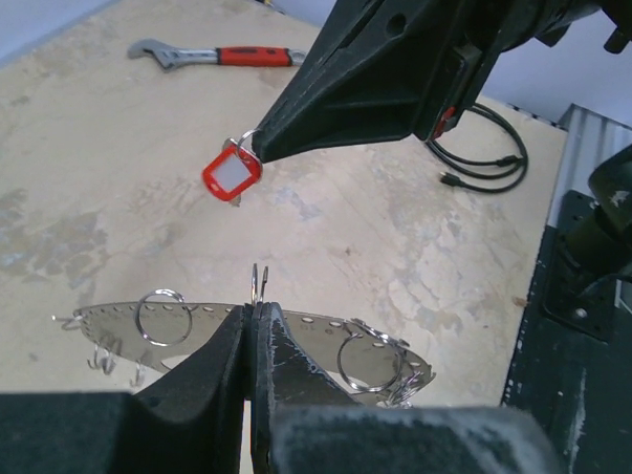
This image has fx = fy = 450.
Query: Please report the distance between the lens and the red-tagged key at (232, 174). Answer in a sentence.
Result: That's 0.22 m.
Query: Judge whether pixel (20, 95) lies more than 0.2 m away from the camera.
Result: yes
Query: Is it the case that pixel (348, 137) lies farther from the camera than pixel (290, 52)?
Result: no
